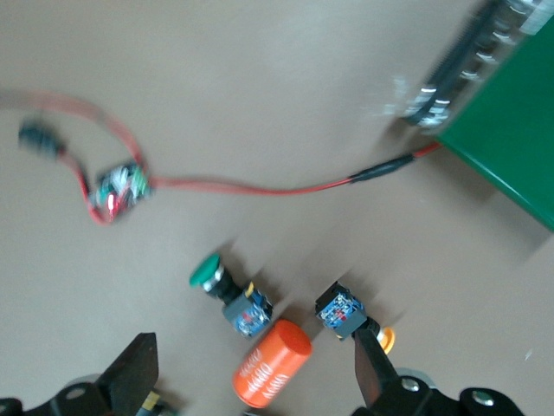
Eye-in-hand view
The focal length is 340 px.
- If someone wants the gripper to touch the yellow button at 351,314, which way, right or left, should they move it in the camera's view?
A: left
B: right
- B
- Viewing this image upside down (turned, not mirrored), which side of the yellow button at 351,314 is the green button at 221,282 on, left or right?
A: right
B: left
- A
